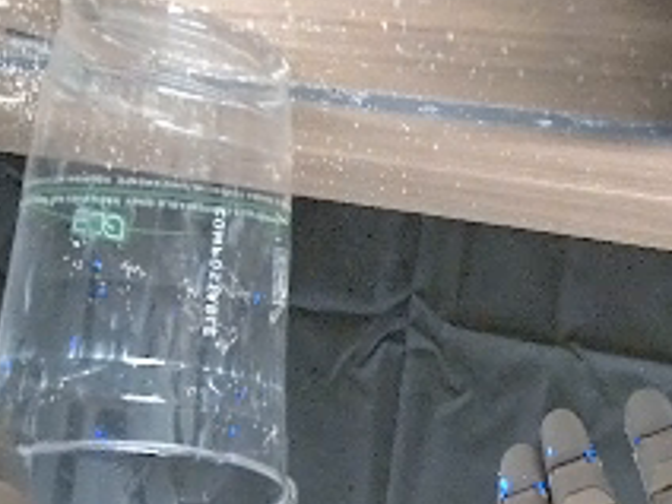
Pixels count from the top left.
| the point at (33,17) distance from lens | 24 centimetres |
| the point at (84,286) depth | 19 centimetres |
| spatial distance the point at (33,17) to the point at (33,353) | 10 centimetres |
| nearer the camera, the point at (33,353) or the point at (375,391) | the point at (33,353) |
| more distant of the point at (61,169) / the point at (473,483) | the point at (473,483) |
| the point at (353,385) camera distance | 53 centimetres |
